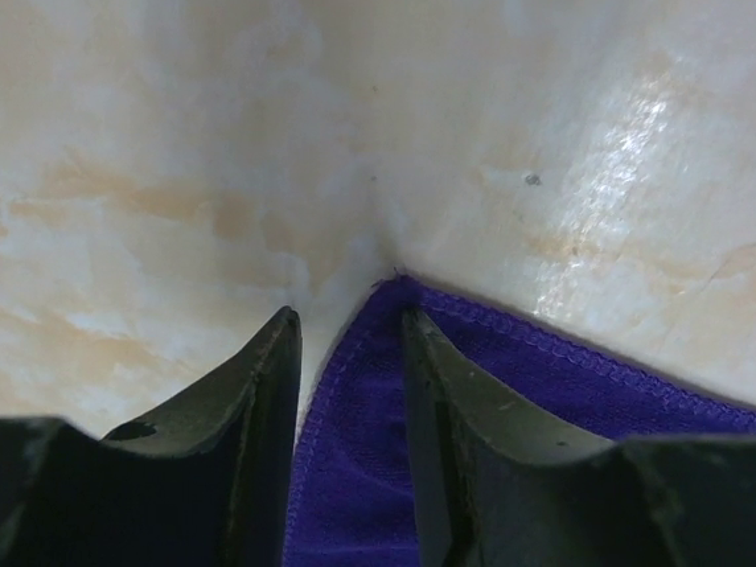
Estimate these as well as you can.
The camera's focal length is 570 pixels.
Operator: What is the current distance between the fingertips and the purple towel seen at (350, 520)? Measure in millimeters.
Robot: approximately 74 mm
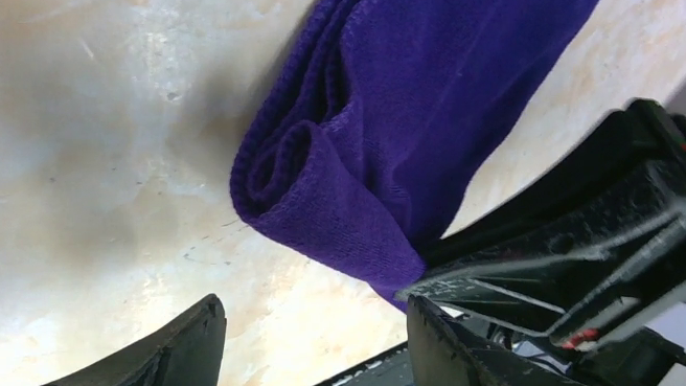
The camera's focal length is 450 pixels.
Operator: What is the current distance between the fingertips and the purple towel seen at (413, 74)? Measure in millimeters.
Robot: approximately 102 mm
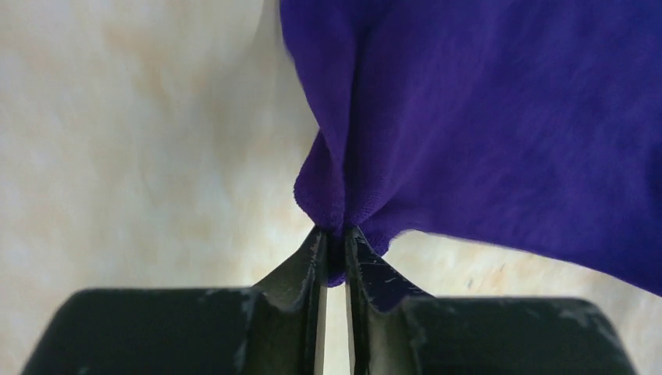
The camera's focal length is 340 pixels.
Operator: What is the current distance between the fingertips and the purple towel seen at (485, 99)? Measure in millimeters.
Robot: approximately 205 mm
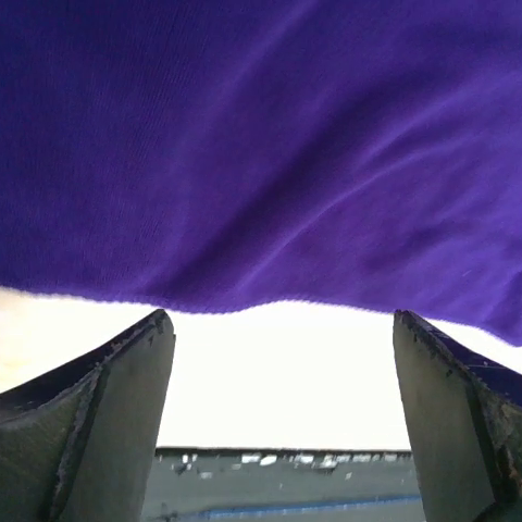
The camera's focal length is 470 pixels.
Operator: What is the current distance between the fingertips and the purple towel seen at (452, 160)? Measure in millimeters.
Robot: approximately 129 mm
